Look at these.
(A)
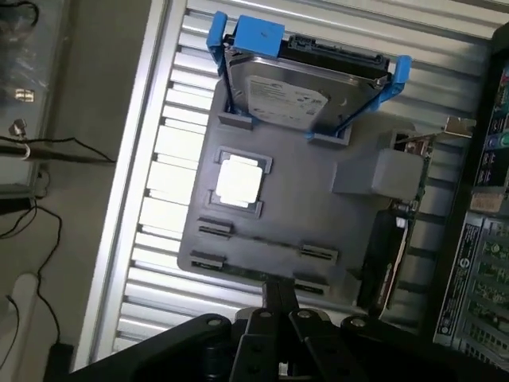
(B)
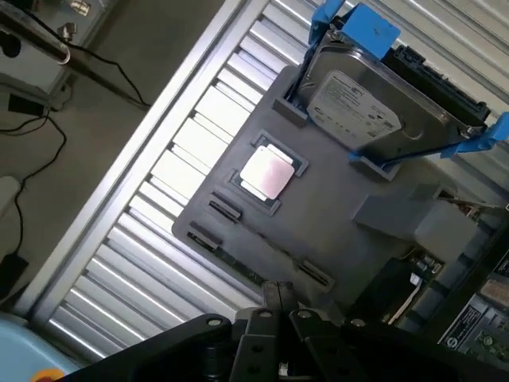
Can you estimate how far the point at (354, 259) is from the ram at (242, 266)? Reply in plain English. The direct distance between the ram at (242, 266) and the point at (354, 259) works out to 11.4 cm.
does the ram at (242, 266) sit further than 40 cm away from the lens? no
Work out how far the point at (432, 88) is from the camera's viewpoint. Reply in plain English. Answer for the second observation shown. The z-distance from the camera to the point at (432, 88) is 16.4 cm.
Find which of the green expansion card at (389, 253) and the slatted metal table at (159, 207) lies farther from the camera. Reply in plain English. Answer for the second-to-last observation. Between the green expansion card at (389, 253) and the slatted metal table at (159, 207), the object deeper in the scene is the slatted metal table.
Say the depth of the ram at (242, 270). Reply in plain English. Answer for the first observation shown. The depth at the ram at (242, 270) is 33.2 cm.
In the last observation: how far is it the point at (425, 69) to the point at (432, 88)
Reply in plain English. A straight line from the point at (425, 69) to the point at (432, 88) would be 1.1 cm long.
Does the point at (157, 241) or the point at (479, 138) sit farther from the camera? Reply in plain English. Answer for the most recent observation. Checking the point at (157, 241) against the point at (479, 138), the farther from the camera turns out to be the point at (157, 241).
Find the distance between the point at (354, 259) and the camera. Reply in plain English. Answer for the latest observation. Along the camera's viewing axis, the point at (354, 259) is 31.5 cm out.
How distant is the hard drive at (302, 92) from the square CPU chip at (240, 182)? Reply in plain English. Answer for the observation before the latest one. The 3D distance between the square CPU chip at (240, 182) and the hard drive at (302, 92) comes to 12.5 cm.
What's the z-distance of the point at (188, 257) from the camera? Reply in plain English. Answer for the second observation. The depth of the point at (188, 257) is 32.6 cm.
